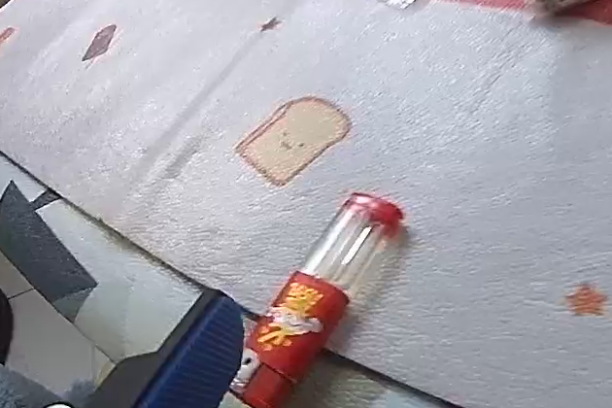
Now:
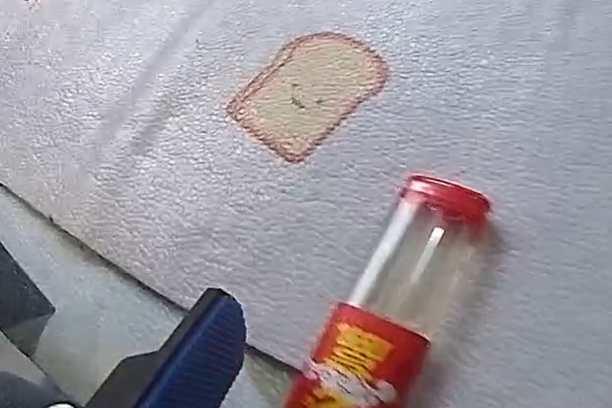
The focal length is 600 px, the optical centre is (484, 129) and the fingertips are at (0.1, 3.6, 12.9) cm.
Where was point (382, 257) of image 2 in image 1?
[324, 246]
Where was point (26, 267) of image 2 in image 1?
[77, 255]
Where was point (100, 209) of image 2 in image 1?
[138, 213]
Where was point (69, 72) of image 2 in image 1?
[118, 118]
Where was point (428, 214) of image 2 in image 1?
[360, 218]
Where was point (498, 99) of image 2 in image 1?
[425, 145]
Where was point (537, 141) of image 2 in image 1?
[446, 174]
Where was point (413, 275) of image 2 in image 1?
[344, 258]
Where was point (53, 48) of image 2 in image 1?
[105, 99]
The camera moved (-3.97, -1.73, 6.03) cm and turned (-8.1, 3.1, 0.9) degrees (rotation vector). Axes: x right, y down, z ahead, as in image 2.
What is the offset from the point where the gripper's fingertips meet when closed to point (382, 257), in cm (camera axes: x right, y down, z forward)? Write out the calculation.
Same point in image 1: (324, 246)
Lens distortion: small
With the camera's turn undone = (324, 246) rotated by (8.1, -3.1, -0.9) degrees = (293, 164)
Disparity in y = 164 − 257 = -93 px
Pixels from centre = 164 − 129 = 35 px
Depth = (focal length × move down − pixels from centre × move ahead) ÷ disparity = (600 × (-1.73) − 35 × 6.03) ÷ (-93) = (-1038 − 211.05) ÷ (-93) = -1249.05 ÷ (-93) = 13.4 cm
Right of the camera = (x − centre x) × depth ÷ focal length = (382 − 484) × 13.4 ÷ 600 = -2.3 cm
Down from the camera = (y − centre y) × depth ÷ focal length = (257 − 129) × 13.4 ÷ 600 = 2.9 cm
Offset = (right, down, depth) − fingertips = (-2.3, 2.9, 13.4) − (0.1, 3.6, 12.9) = (-2.4, -0.7, 0.5) cm
Between the fingers? maybe
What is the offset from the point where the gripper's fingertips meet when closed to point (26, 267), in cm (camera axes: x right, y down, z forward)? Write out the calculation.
Same point in image 1: (77, 255)
Lens distortion: large, but it mostly cancels out here
With the camera's turn undone = (77, 255) rotated by (8.1, -3.1, -0.9) degrees = (38, 178)
Disparity in y = 178 − 267 = -89 px
Pixels from centre = 178 − 129 = 49 px
Depth = (focal length × move down − pixels from centre × move ahead) ÷ disparity = (600 × (-1.73) − 49 × 6.03) ÷ (-89) = (-1038 − 295.47) ÷ (-89) = -1333.47 ÷ (-89) = 15.0 cm
Right of the camera ≈ -15.0 cm
Down from the camera ≈ 4.6 cm
Offset = (right, down, depth) − fingertips = (-15.0, 4.6, 15.0) − (0.1, 3.6, 12.9) = (-15.1, 1.0, 2.1) cm
Between the fingers? no
